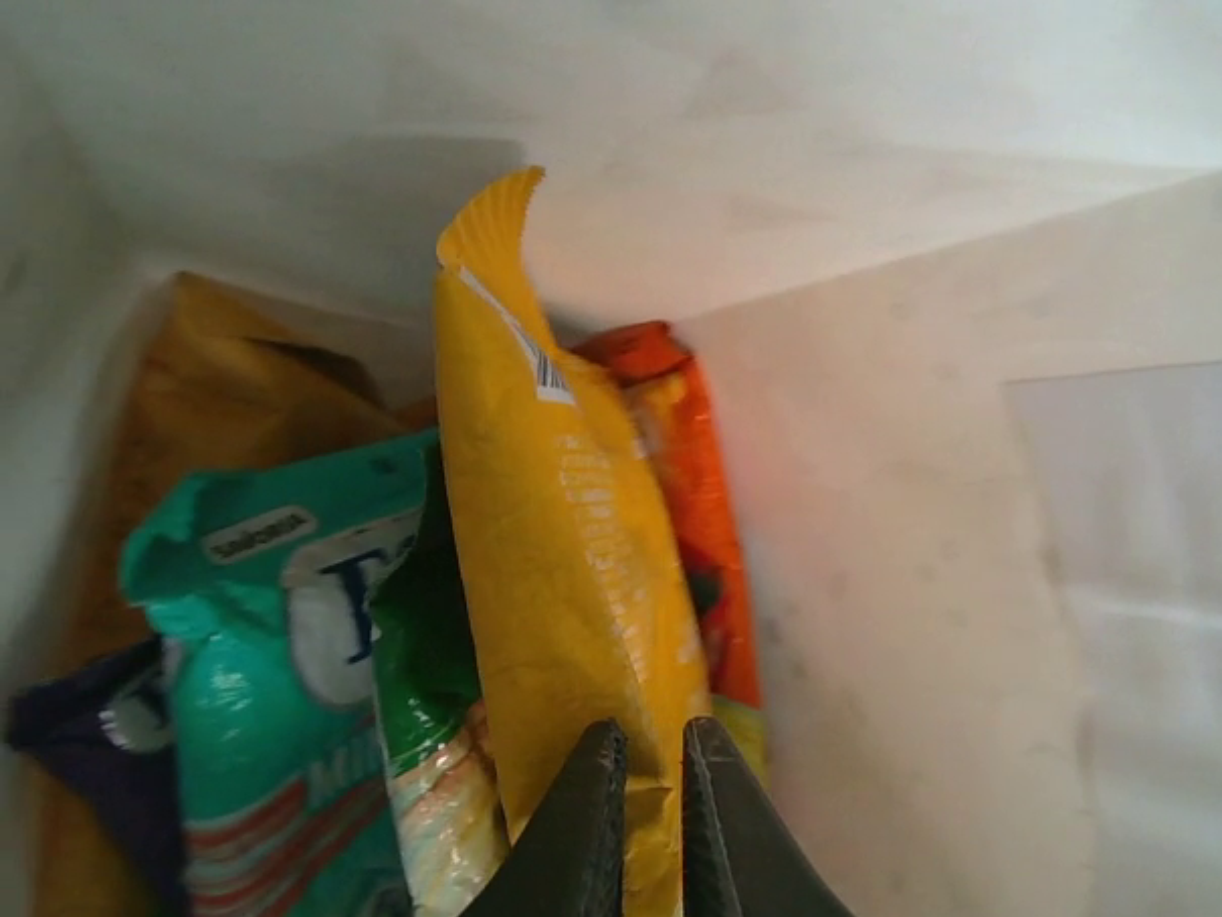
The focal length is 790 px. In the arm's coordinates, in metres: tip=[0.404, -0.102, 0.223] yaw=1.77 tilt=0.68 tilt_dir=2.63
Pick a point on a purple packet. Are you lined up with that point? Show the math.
Purple packet: at (95, 726)
Going straight down, the gripper lands at: (647, 756)
Error right in the picture ≈ -0.068 m
Error up in the picture ≈ -0.008 m (measured in the arm's xy plane; from this camera angle, the point appears above the landing spot)
Picture right, in the arm's axes = (cos(yaw), sin(yaw)) = (cos(1.77), sin(1.77)) = (-0.198, 0.980)
Picture up, in the arm's axes = (-sin(yaw), cos(yaw)) = (-0.980, -0.198)
Move = error right * picture right + error up * picture up = -0.068 * (-0.198, 0.980) + (-0.008) * (-0.980, -0.198) = (0.021, -0.065) m
New position = tip + move = (0.404, -0.102) + (0.021, -0.065) = (0.425, -0.167) m
Distance to move = sqrt(0.021^2 + (-0.065)^2) = 0.068 m
Lined up (within 0.02 m)? 0.068 >= 0.02, so no
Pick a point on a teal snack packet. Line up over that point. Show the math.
Teal snack packet: at (253, 566)
Going straight down, the gripper lands at: (647, 756)
Error right in the picture ≈ -0.043 m
Error up in the picture ≈ 0.021 m
Picture right, in the arm's axes = (cos(yaw), sin(yaw)) = (cos(1.77), sin(1.77)) = (-0.198, 0.980)
Picture up, in the arm's axes = (-sin(yaw), cos(yaw)) = (-0.980, -0.198)
Move = error right * picture right + error up * picture up = -0.043 * (-0.198, 0.980) + 0.021 * (-0.980, -0.198) = (-0.012, -0.046) m
New position = tip + move = (0.404, -0.102) + (-0.012, -0.046) = (0.392, -0.148) m
Distance to move = sqrt((-0.012)^2 + (-0.046)^2) = 0.048 m
Lined up to begin with (within 0.02 m)? 0.048 >= 0.02, so no
